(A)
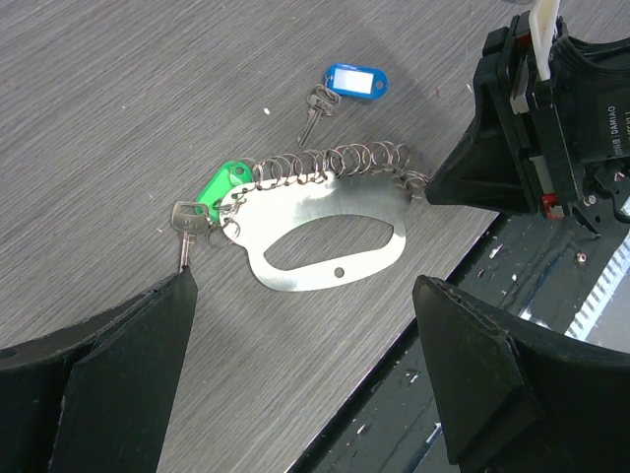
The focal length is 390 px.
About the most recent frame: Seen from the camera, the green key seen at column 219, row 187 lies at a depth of 10.3 in.
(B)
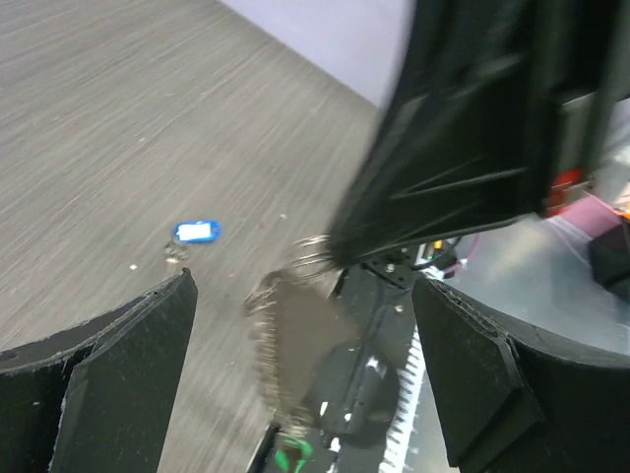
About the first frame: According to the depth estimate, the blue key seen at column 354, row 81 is 11.5 in from the camera.
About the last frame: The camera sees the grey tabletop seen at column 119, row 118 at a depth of 18.2 in.
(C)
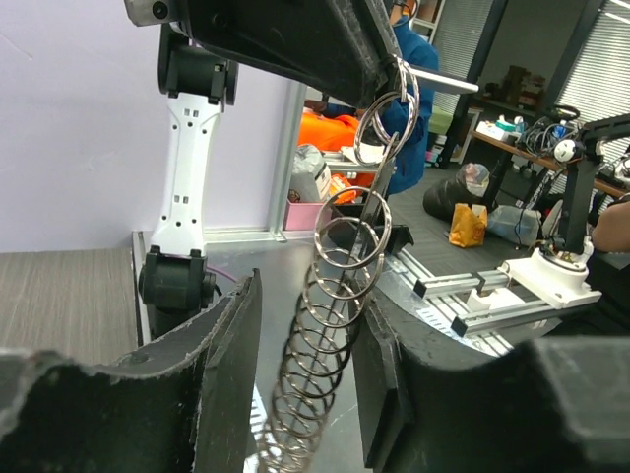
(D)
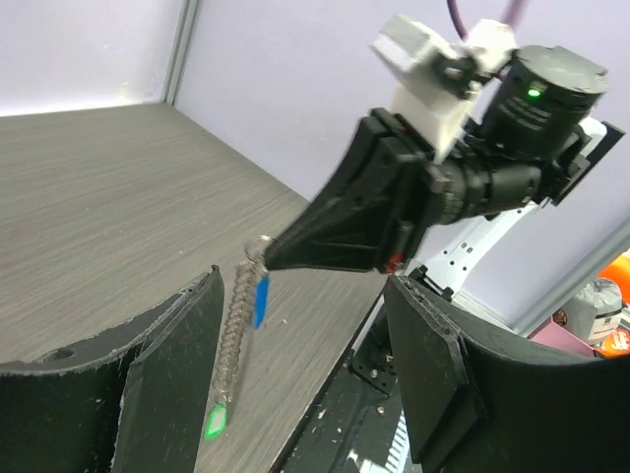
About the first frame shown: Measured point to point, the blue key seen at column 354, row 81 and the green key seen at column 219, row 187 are 5.2 in apart.
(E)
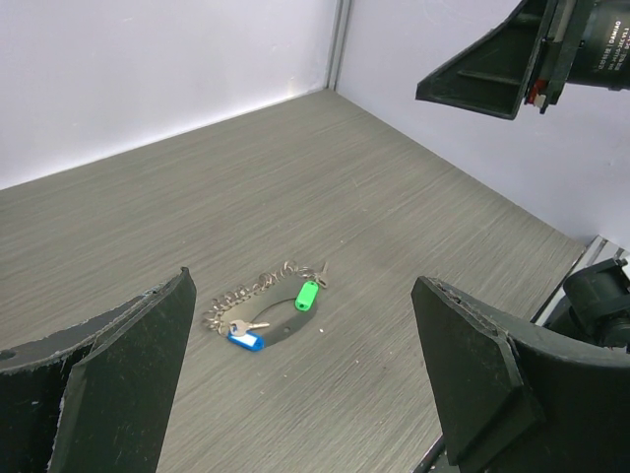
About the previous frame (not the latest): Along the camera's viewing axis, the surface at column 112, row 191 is 24.8 in out.
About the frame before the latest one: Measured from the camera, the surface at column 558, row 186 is 11.9 in away.
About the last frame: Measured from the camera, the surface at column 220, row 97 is 32.2 in away.
